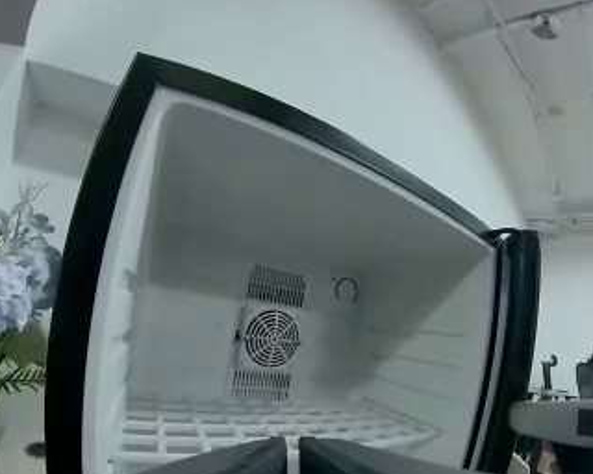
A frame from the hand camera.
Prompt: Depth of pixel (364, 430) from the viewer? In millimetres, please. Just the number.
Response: 265

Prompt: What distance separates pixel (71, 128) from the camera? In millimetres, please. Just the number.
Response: 487

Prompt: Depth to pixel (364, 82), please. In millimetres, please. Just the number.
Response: 795

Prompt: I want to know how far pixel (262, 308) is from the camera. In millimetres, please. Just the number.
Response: 356

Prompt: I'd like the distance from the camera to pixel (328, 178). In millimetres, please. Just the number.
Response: 222

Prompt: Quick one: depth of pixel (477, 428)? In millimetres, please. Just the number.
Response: 238

